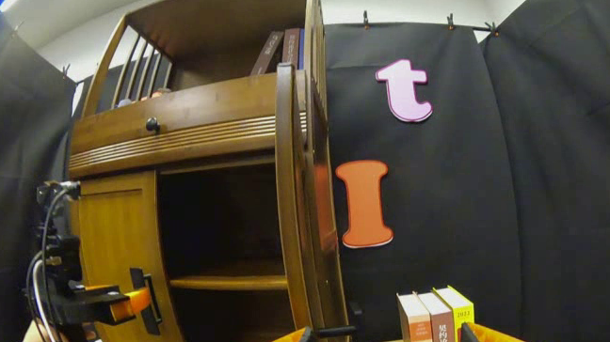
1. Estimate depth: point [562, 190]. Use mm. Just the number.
706
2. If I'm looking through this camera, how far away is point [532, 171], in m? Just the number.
0.865
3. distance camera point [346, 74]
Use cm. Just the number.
112.0
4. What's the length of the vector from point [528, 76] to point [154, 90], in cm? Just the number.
141.0
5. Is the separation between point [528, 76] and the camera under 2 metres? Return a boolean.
true
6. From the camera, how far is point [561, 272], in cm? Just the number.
65.2
